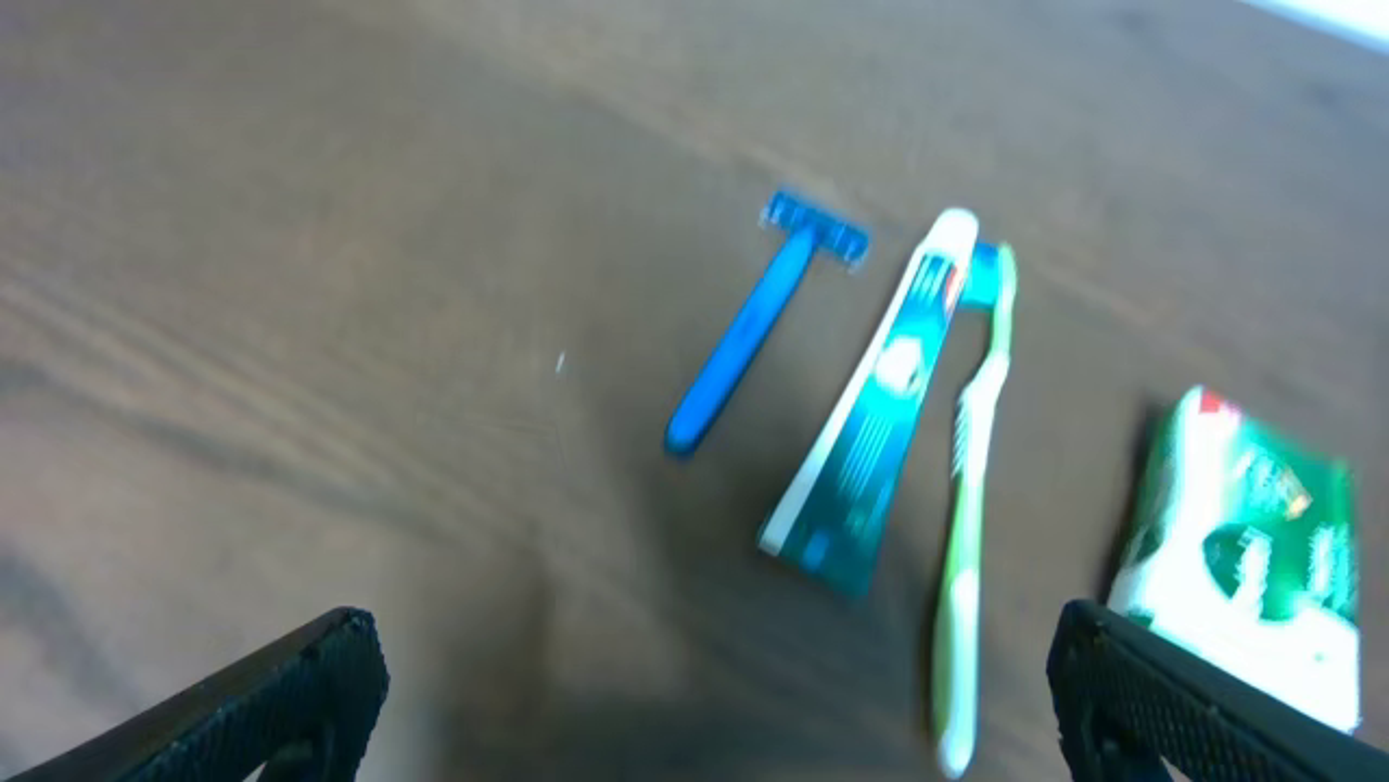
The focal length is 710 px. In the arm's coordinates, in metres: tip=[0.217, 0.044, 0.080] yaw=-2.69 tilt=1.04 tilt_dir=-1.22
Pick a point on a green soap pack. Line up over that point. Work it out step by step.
Green soap pack: at (1238, 568)
Where the gripper would land: (626, 732)
Offset right in the picture: about 0.160 m
Offset up in the picture: about 0.041 m
Picture right, in the arm's axes = (cos(yaw), sin(yaw)) = (cos(-2.69), sin(-2.69)) = (-0.900, -0.436)
Picture up, in the arm's axes = (-sin(yaw), cos(yaw)) = (0.436, -0.900)
Move = offset right * picture right + offset up * picture up = 0.160 * (-0.900, -0.436) + 0.041 * (0.436, -0.900) = (-0.126, -0.107) m
New position = tip + move = (0.217, 0.044) + (-0.126, -0.107) = (0.091, -0.063) m
Distance to move = sqrt((-0.126)^2 + (-0.107)^2) = 0.165 m
Lined up before the move (within 0.02 m)? 0.165 >= 0.02, so no
